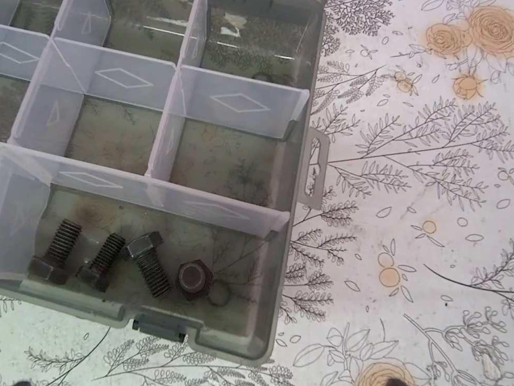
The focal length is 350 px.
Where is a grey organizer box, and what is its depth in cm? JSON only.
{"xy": [46, 189], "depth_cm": 22.1}
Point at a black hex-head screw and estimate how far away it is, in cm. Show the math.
Position in the image: (91, 274)
Edges: (89, 284), (120, 236)
Apparent size = √((120 - 89)² + (284 - 236)²) = 57 px
Real size ≈ 3.1 cm
Distance from the camera = focal length · real size / apparent size = 350 · 3.1 / 57 = 19.0 cm
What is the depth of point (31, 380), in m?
0.203
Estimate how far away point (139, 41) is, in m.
0.263
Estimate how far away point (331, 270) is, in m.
0.221
